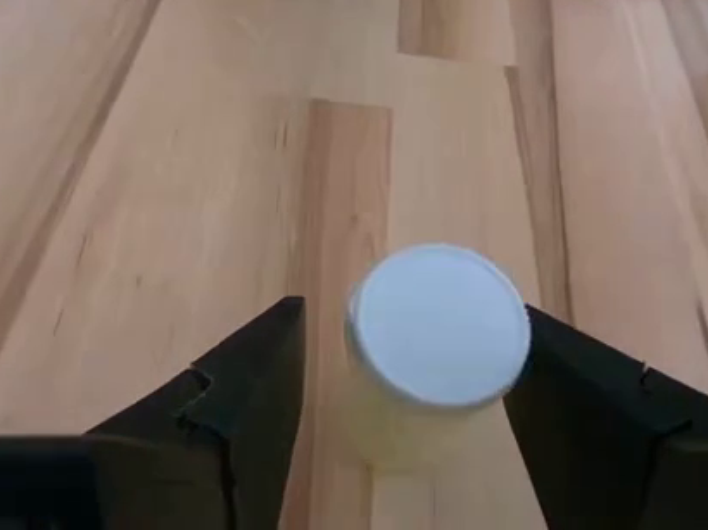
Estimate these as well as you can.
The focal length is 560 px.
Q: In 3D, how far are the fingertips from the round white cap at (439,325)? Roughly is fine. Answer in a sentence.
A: The gap from the gripper tips to the round white cap at (439,325) is around 27 mm.
